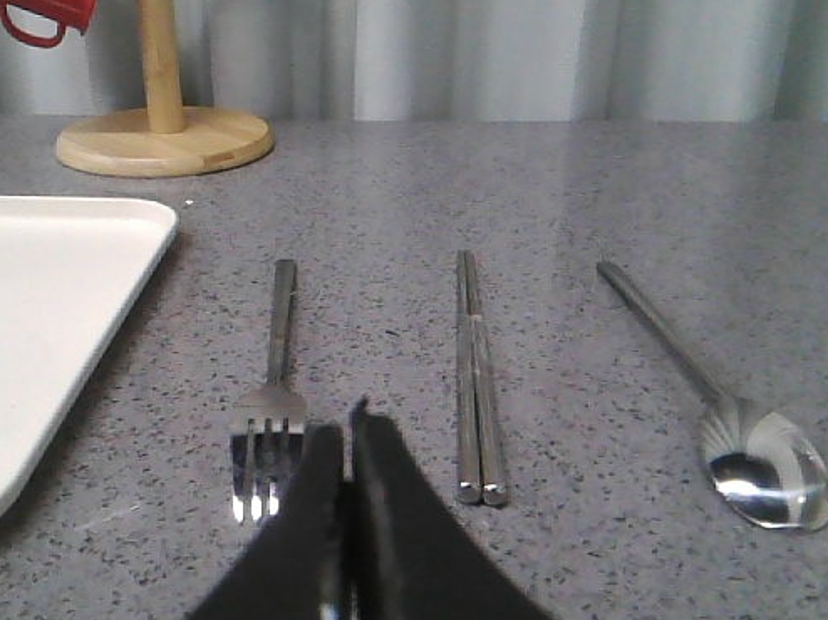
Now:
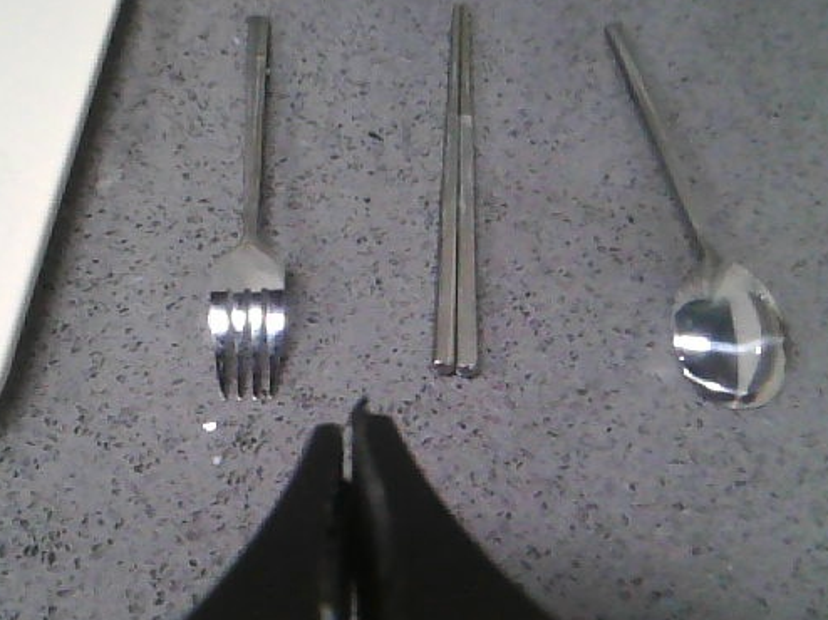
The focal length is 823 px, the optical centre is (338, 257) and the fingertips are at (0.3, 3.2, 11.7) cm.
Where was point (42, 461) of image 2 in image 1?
[41, 576]
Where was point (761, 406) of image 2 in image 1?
[817, 530]
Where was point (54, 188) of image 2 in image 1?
[86, 362]
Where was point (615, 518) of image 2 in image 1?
out of view
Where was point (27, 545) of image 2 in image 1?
out of view
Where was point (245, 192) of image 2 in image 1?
[269, 366]
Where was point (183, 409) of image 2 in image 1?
[196, 532]
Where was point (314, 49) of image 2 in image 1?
[335, 280]
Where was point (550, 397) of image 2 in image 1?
[587, 524]
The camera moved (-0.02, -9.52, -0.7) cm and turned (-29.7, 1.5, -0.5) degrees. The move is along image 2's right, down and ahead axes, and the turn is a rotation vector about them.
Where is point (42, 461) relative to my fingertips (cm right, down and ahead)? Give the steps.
Same point in image 1: (41, 576)
Lens distortion: small
Without the rotation = (41, 576) rotated by (29.7, -1.5, 0.5) degrees = (33, 132)
Shift in y = 132 - 461 = -329 px
Pixels from centre = 132 - 257 = -125 px
Depth = (focal length * move down - pixels from centre * move ahead) / shift = (823 * (-9.52) - (-125) * (-0.7)) / (-329) = (-7834.96 - 87.5) / (-329) = -7922.46 / (-329) = 24.1 cm
Right of the camera = (x - centre x) * depth / focal length = (42 - 338) * 24.1 / 823 = -8.7 cm
Down from the camera = (y - centre y) * depth / focal length = (461 - 257) * 24.1 / 823 = 6.0 cm
Offset = (right, down, depth) - fingertips = (-8.7, 6.0, 24.1) - (0.3, 3.2, 11.7) = (-9.0, 2.8, 12.4) cm
Would closing now pinch that exact spot? no
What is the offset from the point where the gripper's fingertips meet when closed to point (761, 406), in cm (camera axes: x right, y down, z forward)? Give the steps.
Same point in image 1: (817, 530)
Lens distortion: small
Without the rotation = (817, 530) rotated by (29.7, -1.5, 0.5) degrees = (773, 95)
Shift in y = 95 - 406 = -311 px
Pixels from centre = 95 - 257 = -162 px
Depth = (focal length * move down - pixels from centre * move ahead) / shift = (823 * (-9.52) - (-162) * (-0.7)) / (-311) = (-7834.96 - 113.4) / (-311) = -7948.36 / (-311) = 25.6 cm
Right of the camera = (x - centre x) * depth / focal length = (761 - 338) * 25.6 / 823 = 13.2 cm
Down from the camera = (y - centre y) * depth / focal length = (406 - 257) * 25.6 / 823 = 4.6 cm
Offset = (right, down, depth) - fingertips = (13.2, 4.6, 25.6) - (0.3, 3.2, 11.7) = (12.9, 1.4, 13.9) cm
Would closing now pinch that exact spot? no
